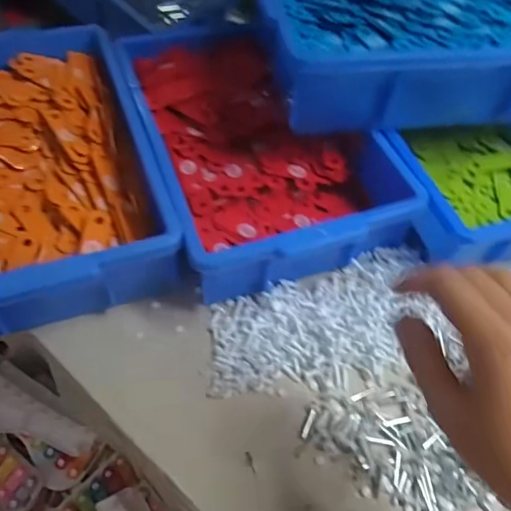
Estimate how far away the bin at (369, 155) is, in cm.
55.2
